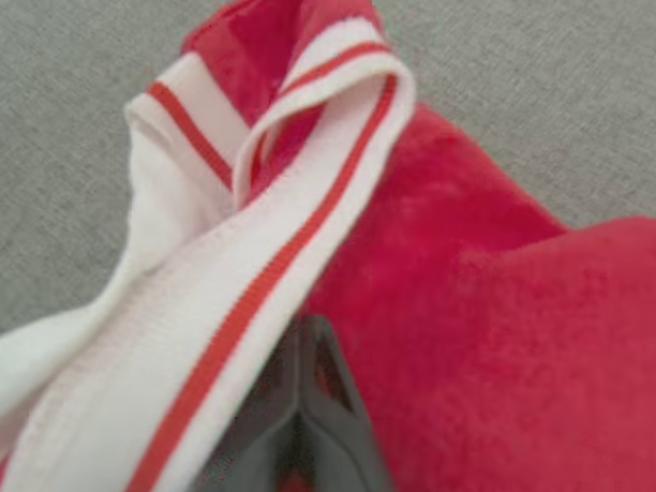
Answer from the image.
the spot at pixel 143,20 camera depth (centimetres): 17.1
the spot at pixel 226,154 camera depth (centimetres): 11.8
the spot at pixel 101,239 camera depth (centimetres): 13.1
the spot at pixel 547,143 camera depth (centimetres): 13.6
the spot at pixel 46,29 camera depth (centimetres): 17.3
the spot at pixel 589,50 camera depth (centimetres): 15.3
